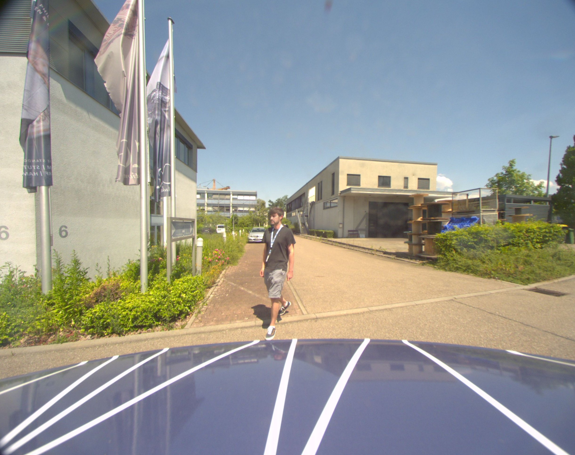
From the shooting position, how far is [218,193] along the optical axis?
5401 cm

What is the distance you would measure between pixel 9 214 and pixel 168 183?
4824 millimetres

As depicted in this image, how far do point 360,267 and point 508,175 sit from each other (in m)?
24.8

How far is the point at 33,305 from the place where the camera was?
3.95 metres

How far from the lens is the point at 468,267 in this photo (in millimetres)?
6350

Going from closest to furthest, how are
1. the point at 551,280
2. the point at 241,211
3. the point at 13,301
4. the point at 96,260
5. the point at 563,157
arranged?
the point at 13,301 → the point at 551,280 → the point at 96,260 → the point at 563,157 → the point at 241,211

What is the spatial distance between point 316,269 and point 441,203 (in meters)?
7.03

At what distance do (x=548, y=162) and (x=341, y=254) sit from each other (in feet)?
63.6

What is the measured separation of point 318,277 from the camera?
677 centimetres

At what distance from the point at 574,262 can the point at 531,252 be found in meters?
0.96

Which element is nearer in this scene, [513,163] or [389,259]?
[389,259]

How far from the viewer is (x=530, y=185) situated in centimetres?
2020

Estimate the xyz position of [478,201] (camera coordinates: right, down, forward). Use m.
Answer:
(7.59, -1.03, 8.18)

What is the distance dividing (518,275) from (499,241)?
231 centimetres

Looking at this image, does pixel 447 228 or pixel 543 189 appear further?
pixel 543 189

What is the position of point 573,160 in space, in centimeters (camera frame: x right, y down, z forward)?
(1965, -456, 1400)

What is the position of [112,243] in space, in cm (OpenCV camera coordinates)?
(-729, 67, 924)

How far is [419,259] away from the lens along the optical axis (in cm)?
864

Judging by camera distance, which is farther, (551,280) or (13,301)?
(551,280)

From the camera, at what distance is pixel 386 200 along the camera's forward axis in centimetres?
2460

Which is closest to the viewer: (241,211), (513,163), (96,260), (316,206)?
(96,260)

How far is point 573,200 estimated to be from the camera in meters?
13.7

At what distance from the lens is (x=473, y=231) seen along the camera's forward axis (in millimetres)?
7159
